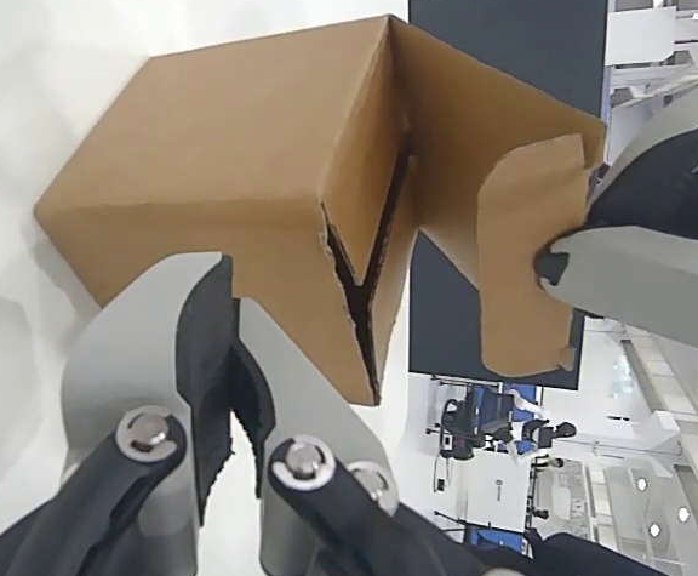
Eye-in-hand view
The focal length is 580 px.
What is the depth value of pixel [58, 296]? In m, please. ~0.16 metres
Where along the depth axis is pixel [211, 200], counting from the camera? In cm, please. ~13 centimetres
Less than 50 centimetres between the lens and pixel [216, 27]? Yes
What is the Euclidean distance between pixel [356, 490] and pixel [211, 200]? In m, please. ~0.08 metres
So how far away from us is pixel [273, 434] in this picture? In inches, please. ~4 inches
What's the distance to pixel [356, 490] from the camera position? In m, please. ~0.08 metres
